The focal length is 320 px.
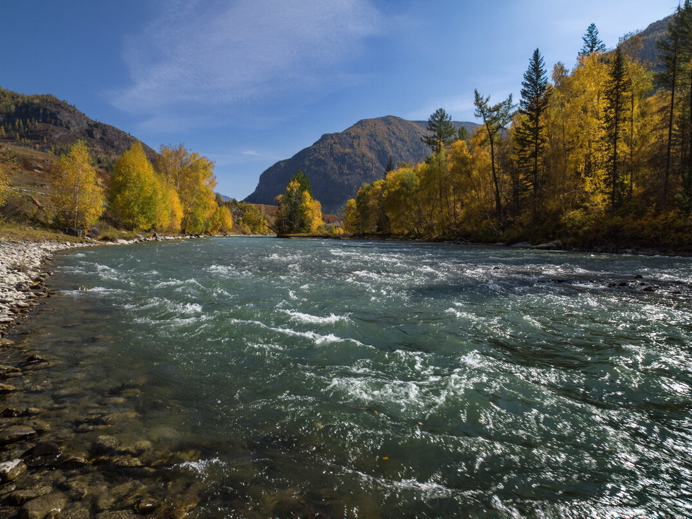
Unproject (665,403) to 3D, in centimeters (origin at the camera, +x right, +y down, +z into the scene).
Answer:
(464, 209, 456)

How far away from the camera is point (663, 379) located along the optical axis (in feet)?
17.1

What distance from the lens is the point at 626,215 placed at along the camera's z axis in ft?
84.7

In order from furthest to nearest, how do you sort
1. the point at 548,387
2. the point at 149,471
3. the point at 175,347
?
the point at 175,347 → the point at 548,387 → the point at 149,471

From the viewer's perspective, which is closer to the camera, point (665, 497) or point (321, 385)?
point (665, 497)

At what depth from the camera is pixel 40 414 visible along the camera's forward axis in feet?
14.1

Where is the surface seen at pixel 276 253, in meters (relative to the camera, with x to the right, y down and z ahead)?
(-6.02, -0.49, 28.68)

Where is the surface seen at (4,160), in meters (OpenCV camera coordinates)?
(-64.48, -18.75, 63.71)

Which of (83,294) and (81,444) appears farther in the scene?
(83,294)

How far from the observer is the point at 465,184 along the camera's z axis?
141 ft

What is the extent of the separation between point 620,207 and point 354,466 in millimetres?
33797

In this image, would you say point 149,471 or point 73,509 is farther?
point 149,471

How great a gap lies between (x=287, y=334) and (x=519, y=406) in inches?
194

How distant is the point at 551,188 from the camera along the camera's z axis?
33.1 metres

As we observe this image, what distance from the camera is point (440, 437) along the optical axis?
398cm

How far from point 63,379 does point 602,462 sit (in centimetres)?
759

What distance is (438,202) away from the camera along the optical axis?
49.2 m

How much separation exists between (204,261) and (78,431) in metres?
19.2

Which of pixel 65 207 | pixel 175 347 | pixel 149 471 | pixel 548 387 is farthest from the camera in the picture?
pixel 65 207

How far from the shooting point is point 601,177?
28752mm

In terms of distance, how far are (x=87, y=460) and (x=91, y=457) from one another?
77 millimetres

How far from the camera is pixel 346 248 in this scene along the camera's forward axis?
3633 centimetres

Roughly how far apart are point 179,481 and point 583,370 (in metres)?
6.32
